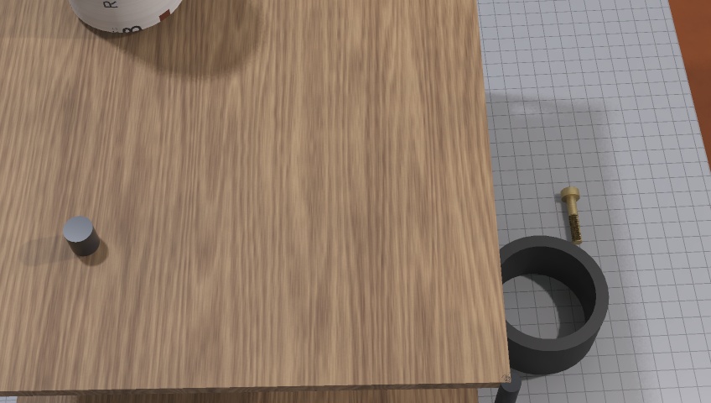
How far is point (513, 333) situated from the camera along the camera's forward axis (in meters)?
0.77

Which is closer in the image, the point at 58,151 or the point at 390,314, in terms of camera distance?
the point at 390,314

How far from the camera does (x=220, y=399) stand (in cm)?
63.5

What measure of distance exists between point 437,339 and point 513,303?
1.132ft

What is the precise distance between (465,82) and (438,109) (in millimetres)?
23

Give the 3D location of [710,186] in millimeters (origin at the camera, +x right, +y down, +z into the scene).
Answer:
(298, -12, 879)

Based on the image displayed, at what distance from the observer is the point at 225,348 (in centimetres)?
49.5

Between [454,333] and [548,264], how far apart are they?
34.4 cm

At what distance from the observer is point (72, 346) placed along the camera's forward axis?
0.50 meters

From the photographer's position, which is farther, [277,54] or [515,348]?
[515,348]

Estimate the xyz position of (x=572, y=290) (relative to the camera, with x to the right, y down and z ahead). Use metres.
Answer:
(0.172, 0.071, 0.833)

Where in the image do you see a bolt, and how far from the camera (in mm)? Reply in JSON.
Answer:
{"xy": [571, 200], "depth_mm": 862}

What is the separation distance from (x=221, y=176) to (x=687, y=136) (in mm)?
509

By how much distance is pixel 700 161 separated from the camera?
892mm

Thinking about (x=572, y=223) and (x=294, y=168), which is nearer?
(x=294, y=168)

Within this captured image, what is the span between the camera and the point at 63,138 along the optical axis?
0.56 meters

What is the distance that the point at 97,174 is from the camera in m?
0.55

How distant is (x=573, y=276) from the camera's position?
0.82 meters
